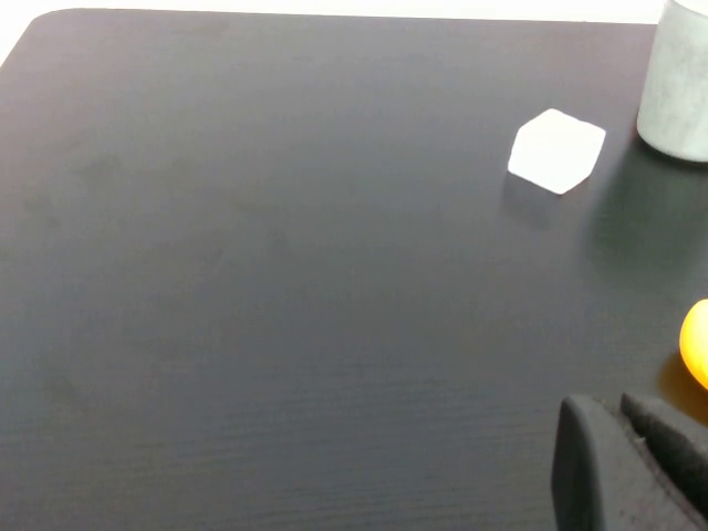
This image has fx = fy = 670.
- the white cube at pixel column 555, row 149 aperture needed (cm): 5
